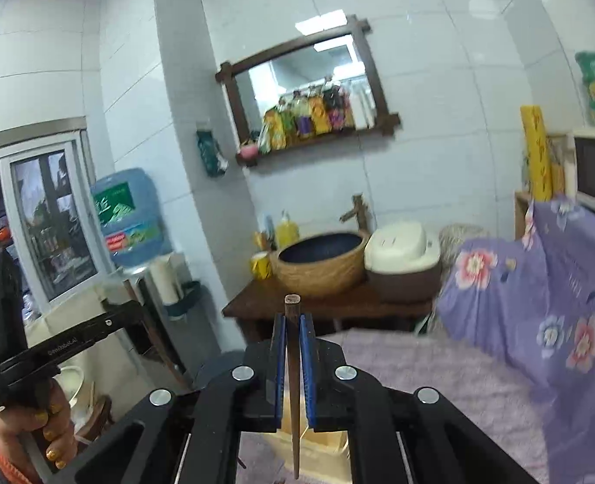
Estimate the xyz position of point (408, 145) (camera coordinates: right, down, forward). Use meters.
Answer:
(0.470, -0.411, 1.015)

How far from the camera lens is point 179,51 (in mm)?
907

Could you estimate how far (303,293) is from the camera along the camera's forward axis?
3.061ft

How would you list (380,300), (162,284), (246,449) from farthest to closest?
(162,284) > (380,300) > (246,449)

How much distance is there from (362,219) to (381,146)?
330 mm

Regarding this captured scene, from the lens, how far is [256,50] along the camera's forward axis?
1065mm

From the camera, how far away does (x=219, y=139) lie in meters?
1.160

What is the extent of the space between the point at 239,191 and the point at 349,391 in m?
1.269

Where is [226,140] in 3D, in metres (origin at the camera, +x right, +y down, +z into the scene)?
(-0.341, -0.494, 1.208)

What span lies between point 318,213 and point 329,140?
357mm

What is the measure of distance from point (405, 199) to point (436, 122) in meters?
0.372

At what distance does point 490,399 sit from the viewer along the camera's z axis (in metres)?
0.336

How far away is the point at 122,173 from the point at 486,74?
155.7 cm

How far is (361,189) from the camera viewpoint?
1.151m

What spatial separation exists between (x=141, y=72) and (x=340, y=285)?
1.234m

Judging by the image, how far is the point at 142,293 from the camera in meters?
0.861

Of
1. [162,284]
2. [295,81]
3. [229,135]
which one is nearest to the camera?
[162,284]

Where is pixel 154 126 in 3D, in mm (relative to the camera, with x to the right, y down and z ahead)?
(-593, -491, 927)

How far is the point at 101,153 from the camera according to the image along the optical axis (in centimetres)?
102.5

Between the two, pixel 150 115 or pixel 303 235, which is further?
pixel 303 235

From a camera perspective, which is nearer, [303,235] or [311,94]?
[311,94]

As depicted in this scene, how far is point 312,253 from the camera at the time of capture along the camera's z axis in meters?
1.155

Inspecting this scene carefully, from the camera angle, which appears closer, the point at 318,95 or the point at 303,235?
the point at 318,95
